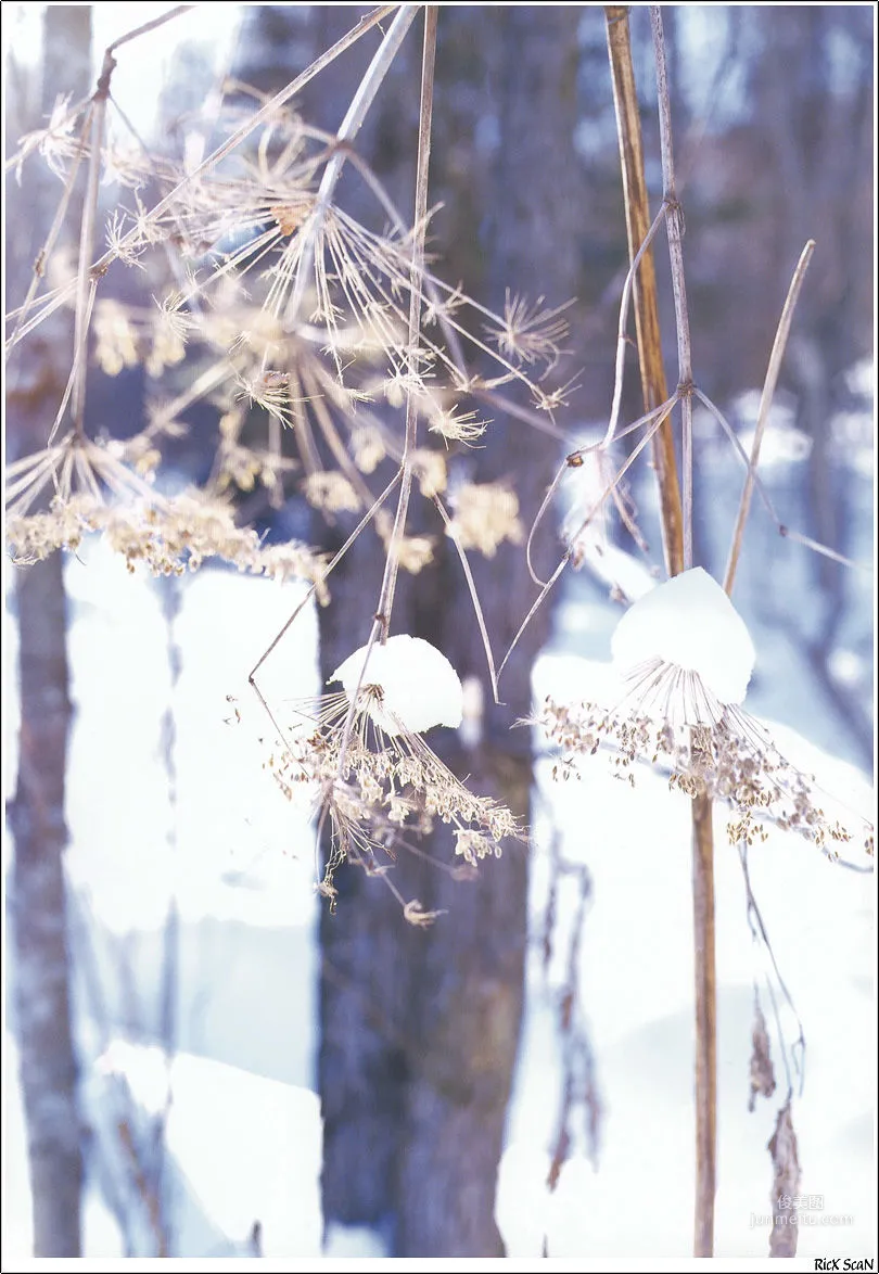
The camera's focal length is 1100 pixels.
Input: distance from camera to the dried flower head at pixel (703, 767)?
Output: The camera is 33.0 cm from the dried flower head at pixel (703, 767).
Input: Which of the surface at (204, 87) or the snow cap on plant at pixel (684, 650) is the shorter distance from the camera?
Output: That's the snow cap on plant at pixel (684, 650).
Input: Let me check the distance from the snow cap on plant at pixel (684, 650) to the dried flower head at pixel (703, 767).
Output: It's about 3.8 cm.
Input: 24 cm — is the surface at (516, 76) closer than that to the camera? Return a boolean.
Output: False
